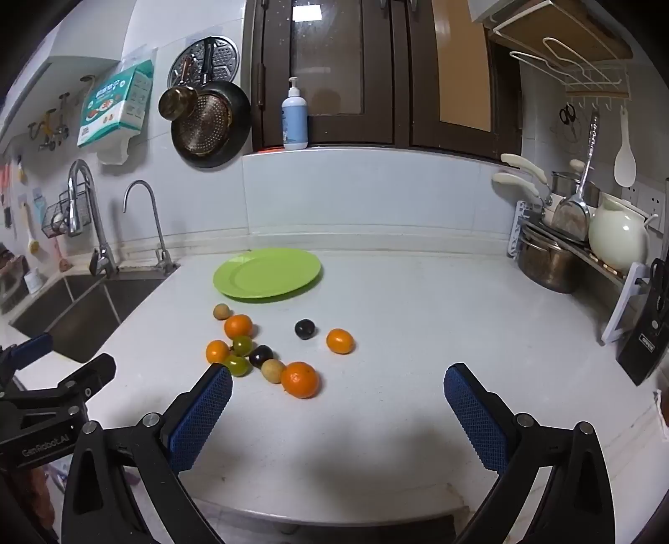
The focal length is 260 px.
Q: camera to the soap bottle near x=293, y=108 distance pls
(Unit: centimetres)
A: 47.6 cm
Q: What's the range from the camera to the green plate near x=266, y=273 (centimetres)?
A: 52.0 cm
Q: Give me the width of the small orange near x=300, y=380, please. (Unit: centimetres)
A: 4.1 cm
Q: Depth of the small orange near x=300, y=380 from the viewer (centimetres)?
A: 25.1 cm
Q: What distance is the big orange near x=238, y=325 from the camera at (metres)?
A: 0.327 m
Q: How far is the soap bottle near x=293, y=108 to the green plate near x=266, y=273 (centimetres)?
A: 38.1 cm
